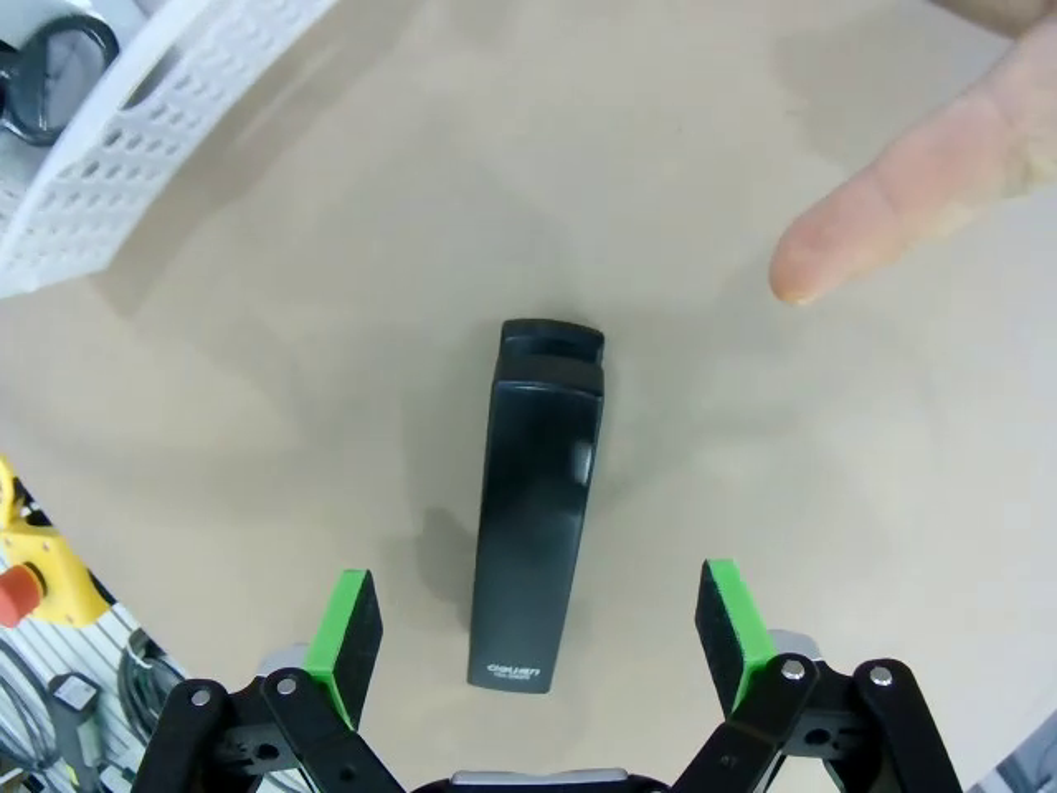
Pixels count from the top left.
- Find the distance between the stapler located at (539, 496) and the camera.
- 151 mm
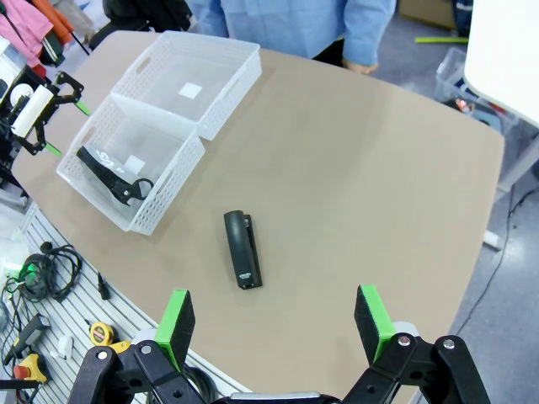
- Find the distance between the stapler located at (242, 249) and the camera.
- 439 mm
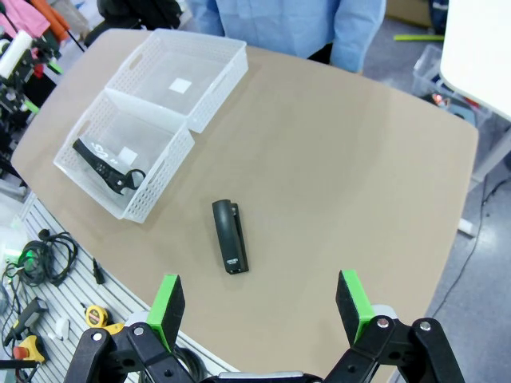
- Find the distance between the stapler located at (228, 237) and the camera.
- 439 mm
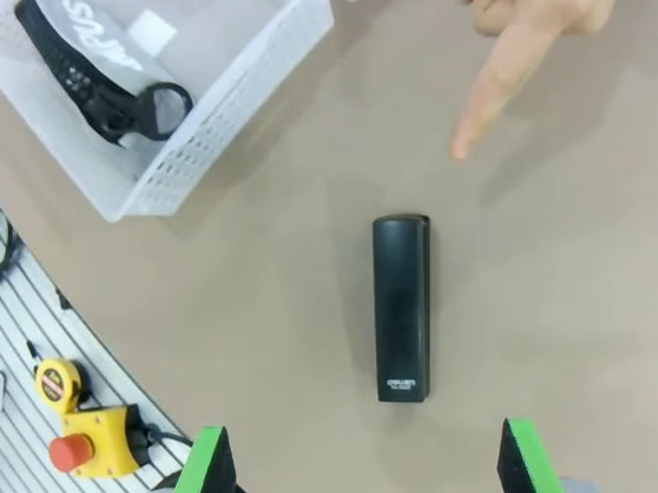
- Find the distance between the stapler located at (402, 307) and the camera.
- 287 mm
